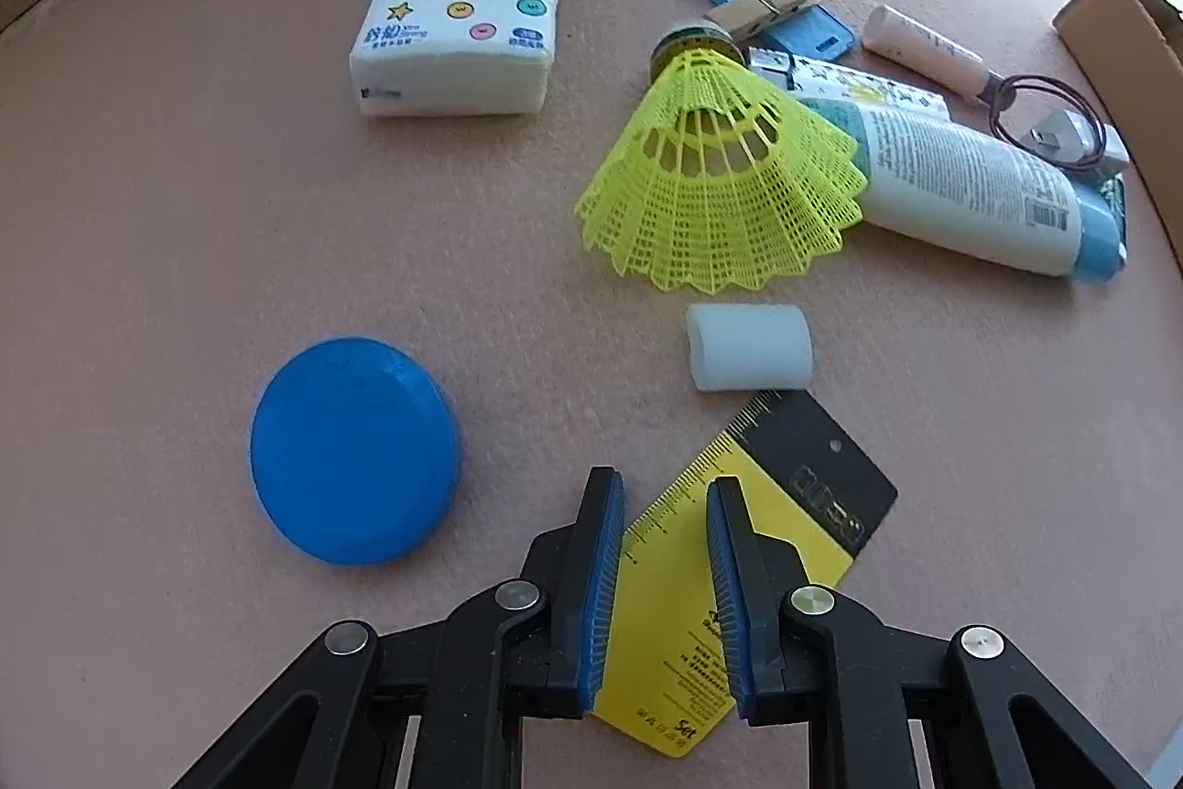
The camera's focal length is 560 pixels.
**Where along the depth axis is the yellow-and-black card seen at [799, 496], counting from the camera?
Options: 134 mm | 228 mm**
134 mm

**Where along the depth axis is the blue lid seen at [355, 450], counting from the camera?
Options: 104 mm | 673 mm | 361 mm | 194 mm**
104 mm

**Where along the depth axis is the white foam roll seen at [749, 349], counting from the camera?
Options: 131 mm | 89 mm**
131 mm

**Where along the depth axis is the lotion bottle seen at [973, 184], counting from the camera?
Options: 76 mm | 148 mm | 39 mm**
148 mm

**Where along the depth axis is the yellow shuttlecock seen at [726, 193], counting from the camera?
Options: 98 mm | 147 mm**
147 mm

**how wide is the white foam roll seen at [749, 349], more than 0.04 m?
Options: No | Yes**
No

